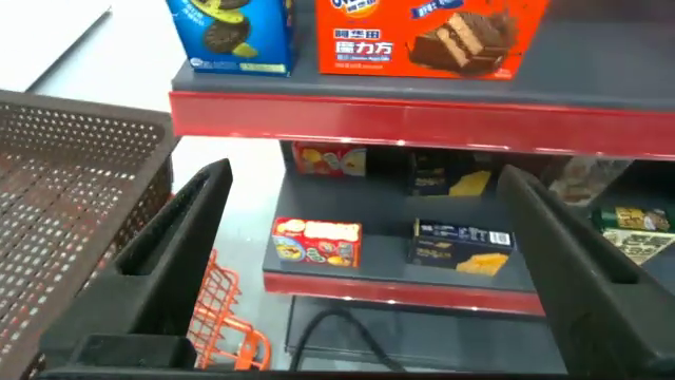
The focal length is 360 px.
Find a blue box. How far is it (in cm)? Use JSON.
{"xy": [235, 32], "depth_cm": 28.5}
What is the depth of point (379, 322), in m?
1.038
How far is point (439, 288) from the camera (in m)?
0.655
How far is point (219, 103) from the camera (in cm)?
31.4
